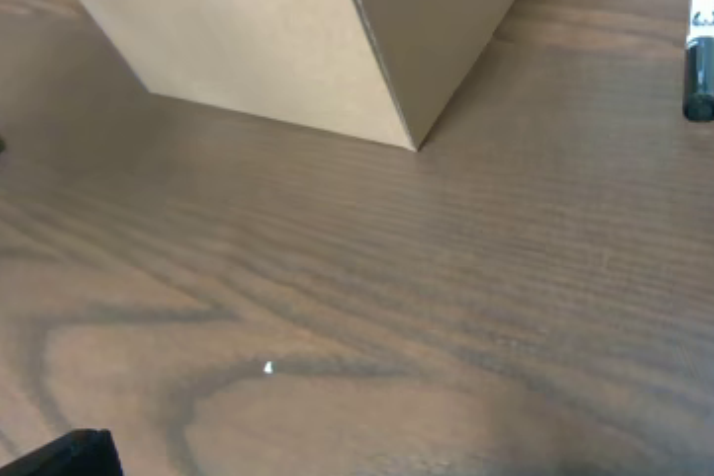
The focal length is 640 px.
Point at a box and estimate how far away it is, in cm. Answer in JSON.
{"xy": [329, 42], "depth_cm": 25.9}
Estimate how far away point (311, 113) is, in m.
0.315
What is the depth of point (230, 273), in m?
0.284
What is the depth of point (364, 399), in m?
0.231
